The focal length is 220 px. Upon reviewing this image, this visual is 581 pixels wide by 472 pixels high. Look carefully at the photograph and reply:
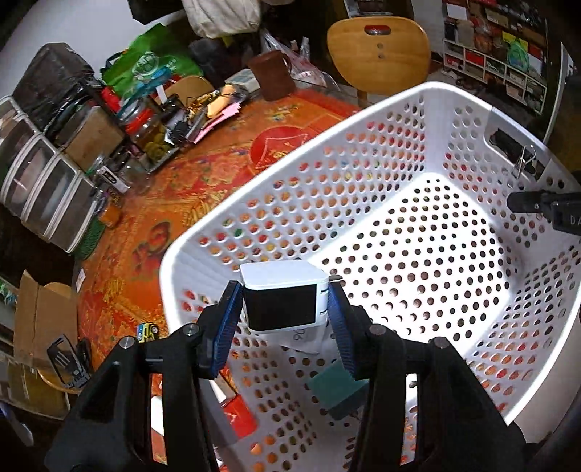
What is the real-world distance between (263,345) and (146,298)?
24.6 centimetres

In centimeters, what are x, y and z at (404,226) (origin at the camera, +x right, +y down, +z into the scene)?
(12.7, -0.2, 21.3)

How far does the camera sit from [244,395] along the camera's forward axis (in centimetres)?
11.7

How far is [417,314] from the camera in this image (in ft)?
0.549

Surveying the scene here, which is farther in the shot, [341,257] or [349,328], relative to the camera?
[341,257]

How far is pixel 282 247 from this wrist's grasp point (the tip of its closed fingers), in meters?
0.081

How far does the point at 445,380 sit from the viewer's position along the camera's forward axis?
4.3cm

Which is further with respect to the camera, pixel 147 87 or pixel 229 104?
pixel 147 87

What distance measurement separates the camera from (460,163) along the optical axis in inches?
7.22

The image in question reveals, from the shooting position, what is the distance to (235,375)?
0.418ft

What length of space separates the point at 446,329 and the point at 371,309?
79 millimetres

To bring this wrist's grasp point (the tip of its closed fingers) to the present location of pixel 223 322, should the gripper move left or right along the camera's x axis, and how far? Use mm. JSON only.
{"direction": "left", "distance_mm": 24}

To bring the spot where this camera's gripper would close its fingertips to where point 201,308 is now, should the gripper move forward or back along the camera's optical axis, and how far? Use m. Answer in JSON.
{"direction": "forward", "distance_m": 0.020}

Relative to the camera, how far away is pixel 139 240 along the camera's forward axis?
15.78 inches

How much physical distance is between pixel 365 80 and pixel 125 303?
106.3cm

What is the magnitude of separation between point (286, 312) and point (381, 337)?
52 millimetres

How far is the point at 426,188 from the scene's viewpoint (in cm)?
22.7

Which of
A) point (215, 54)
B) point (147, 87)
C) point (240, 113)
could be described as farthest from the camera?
point (215, 54)

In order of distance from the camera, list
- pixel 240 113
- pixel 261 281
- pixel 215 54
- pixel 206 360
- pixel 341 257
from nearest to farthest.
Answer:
1. pixel 206 360
2. pixel 261 281
3. pixel 341 257
4. pixel 240 113
5. pixel 215 54

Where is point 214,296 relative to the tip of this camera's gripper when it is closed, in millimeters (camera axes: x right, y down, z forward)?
(-58, 21, 43)

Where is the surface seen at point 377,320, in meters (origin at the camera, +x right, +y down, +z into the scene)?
(0.086, 0.083, 0.180)

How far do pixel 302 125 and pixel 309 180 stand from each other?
0.261 meters

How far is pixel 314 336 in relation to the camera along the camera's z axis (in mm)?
188

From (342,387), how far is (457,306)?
0.128 meters

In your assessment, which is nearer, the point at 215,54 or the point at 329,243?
the point at 329,243

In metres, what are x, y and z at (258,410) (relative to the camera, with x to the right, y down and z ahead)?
(-0.018, 0.122, 0.113)

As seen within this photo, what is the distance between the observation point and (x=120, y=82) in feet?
2.157
